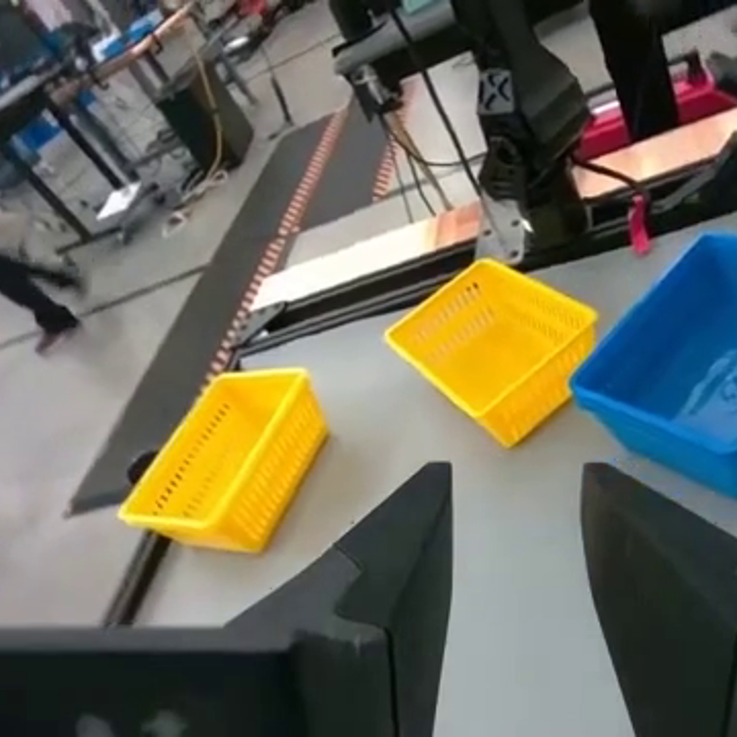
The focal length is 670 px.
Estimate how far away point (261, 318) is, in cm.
76.1
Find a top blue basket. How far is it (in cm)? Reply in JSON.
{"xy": [705, 379], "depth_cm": 43.7}
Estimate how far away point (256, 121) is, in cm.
471.3
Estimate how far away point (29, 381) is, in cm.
339.1
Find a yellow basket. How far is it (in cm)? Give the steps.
Pixel: (496, 338)
Edges: (448, 398), (545, 287)
Apparent size = √((545 - 448)² + (398 - 287)²) = 147 px
True size ≈ 12.1 cm
Depth = focal length · true size / apparent size = 670 · 12.1 / 147 = 55.1 cm
